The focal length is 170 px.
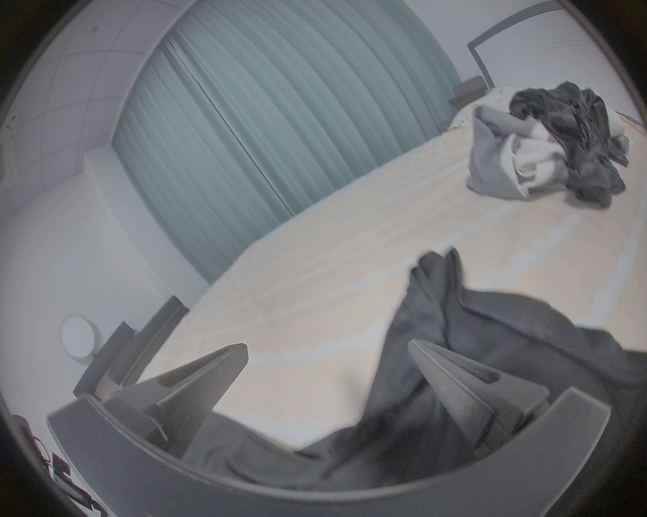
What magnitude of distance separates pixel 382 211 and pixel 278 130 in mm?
1223

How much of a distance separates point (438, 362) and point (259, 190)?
1.56m

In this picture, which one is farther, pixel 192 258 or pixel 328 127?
pixel 192 258

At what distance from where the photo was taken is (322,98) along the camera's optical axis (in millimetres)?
945

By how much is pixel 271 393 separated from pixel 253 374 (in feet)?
0.16

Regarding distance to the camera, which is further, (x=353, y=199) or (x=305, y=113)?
(x=305, y=113)

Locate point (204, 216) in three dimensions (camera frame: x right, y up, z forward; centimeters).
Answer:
(-123.5, 43.4, 156.9)

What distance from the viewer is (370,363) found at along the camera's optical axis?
12.5 cm

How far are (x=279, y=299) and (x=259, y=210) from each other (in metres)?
1.35

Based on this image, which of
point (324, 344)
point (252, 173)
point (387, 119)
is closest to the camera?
point (324, 344)

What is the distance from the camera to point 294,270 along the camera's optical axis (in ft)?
1.22

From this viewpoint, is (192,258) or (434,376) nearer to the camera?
(434,376)

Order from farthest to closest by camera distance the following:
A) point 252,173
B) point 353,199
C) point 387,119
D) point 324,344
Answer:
1. point 252,173
2. point 387,119
3. point 353,199
4. point 324,344

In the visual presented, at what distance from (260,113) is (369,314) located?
1.52 m

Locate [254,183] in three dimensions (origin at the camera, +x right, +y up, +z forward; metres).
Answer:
(-0.575, 0.625, 1.341)

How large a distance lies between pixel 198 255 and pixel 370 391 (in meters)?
2.39

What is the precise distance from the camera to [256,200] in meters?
1.42

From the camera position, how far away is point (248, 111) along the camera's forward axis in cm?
102.6

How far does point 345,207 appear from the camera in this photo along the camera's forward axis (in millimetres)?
545

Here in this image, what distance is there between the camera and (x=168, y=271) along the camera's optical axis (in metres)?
1.70

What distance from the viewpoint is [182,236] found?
173.5 centimetres

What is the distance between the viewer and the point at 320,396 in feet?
0.40

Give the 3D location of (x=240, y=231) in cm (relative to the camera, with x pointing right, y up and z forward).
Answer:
(-81.7, 26.7, 161.6)
